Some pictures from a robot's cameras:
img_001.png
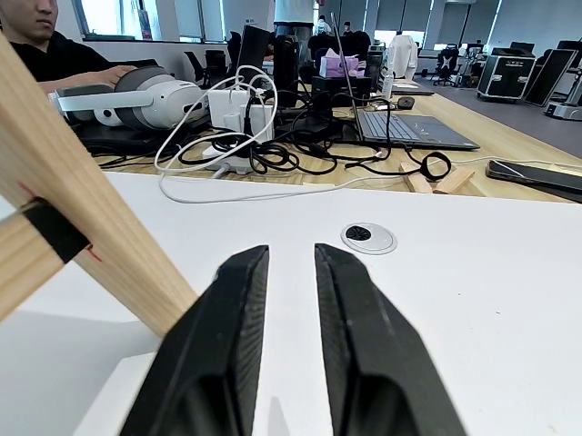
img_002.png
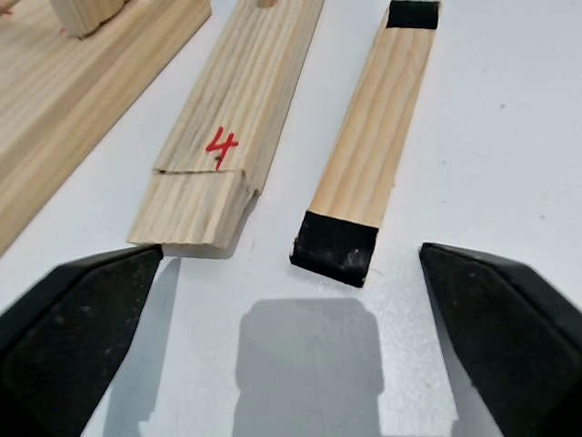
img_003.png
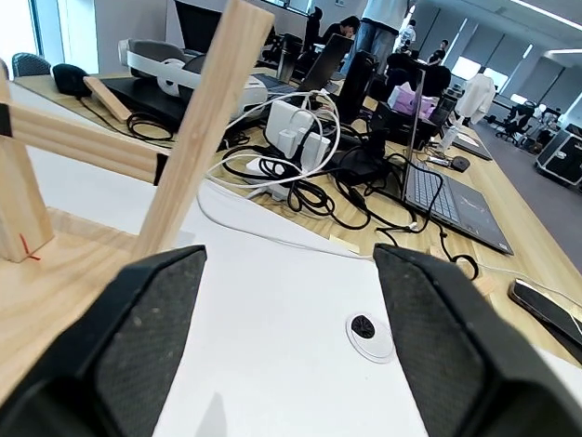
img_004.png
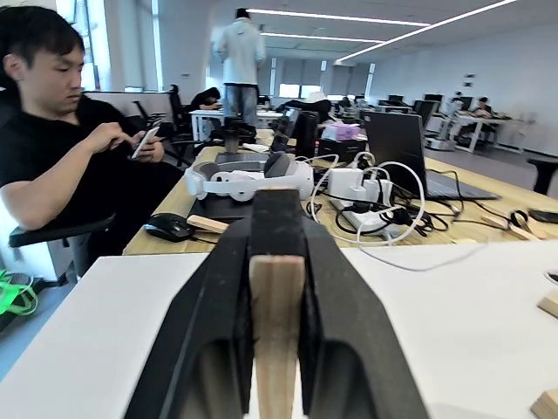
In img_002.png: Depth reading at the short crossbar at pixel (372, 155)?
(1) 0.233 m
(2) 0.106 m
(2)
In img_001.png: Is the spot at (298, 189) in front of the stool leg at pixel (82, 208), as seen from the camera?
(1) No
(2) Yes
(1)
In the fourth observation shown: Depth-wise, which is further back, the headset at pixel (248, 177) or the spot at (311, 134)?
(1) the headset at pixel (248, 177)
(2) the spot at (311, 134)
(2)
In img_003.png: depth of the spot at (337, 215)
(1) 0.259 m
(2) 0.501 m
(2)
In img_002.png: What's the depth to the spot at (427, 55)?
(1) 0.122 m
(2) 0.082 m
(1)
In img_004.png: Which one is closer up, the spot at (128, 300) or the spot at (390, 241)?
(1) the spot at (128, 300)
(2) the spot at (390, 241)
(1)
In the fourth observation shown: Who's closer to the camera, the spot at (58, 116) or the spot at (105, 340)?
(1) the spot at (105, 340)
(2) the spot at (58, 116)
(1)
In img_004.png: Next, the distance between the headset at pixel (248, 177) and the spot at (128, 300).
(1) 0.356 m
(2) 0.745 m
(1)
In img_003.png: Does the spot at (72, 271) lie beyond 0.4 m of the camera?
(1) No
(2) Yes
(1)
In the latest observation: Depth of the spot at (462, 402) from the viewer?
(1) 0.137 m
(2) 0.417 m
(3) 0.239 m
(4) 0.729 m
(3)
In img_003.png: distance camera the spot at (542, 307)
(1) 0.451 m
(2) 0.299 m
(1)
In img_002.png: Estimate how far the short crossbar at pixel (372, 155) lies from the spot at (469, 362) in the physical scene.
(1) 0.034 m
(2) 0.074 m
(2)
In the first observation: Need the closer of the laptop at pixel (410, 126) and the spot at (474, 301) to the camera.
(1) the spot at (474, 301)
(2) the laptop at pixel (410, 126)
(1)
